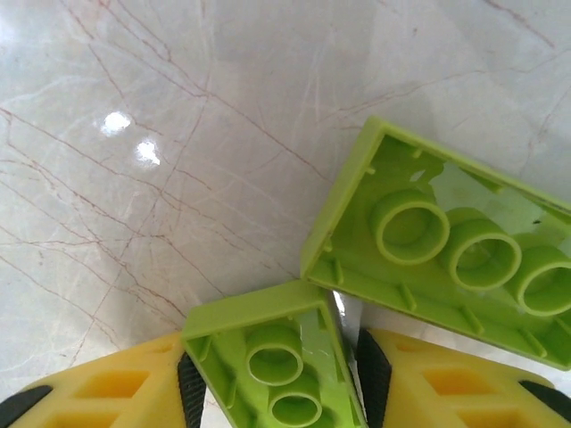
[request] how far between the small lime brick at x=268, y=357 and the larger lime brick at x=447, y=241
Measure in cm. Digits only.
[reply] 4.9
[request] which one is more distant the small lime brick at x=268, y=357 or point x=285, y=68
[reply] small lime brick at x=268, y=357
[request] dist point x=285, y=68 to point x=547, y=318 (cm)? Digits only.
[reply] 7.8
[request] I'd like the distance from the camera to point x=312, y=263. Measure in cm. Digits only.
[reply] 6.6
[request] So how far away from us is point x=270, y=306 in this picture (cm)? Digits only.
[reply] 7.6
